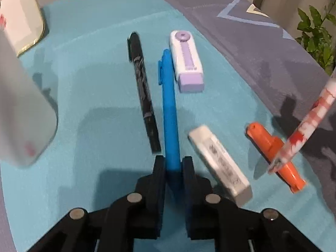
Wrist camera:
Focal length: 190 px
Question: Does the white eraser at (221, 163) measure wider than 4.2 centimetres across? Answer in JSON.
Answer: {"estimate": false}

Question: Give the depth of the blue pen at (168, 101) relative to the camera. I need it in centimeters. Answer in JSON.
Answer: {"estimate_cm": 14.4}

